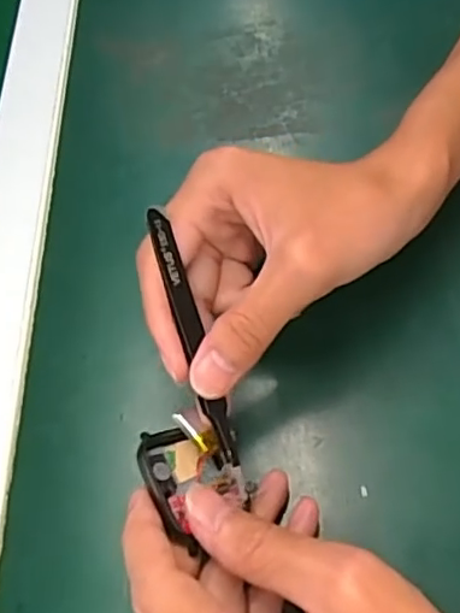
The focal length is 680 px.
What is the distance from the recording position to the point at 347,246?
266 mm

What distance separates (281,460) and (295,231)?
112 mm

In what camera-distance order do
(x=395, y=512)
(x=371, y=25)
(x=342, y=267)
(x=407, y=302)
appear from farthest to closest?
1. (x=371, y=25)
2. (x=407, y=302)
3. (x=395, y=512)
4. (x=342, y=267)

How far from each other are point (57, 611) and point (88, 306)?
0.14m

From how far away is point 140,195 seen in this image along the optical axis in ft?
1.28

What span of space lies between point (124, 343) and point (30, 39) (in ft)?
0.80

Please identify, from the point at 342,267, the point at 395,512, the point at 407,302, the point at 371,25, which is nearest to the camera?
the point at 342,267

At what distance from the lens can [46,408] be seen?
340 millimetres

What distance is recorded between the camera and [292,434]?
32.2cm

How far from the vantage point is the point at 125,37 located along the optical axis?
43.9 centimetres

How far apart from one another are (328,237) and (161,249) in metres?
0.07

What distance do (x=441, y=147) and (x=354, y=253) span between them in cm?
7.4

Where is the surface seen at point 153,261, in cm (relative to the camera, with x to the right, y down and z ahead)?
(-3.1, -1.9, 27.8)

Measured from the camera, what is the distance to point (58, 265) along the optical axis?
376 mm

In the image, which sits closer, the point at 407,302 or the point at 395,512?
the point at 395,512

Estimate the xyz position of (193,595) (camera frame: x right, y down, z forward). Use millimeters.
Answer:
(-11, 87, 227)

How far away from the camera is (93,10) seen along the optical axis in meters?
0.46

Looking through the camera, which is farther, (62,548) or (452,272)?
(452,272)

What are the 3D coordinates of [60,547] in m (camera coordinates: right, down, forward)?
(-0.070, 0.099, 0.313)

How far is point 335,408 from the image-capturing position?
325mm

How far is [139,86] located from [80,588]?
0.921 feet

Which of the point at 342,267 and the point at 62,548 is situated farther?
the point at 62,548

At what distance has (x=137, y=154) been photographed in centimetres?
39.9
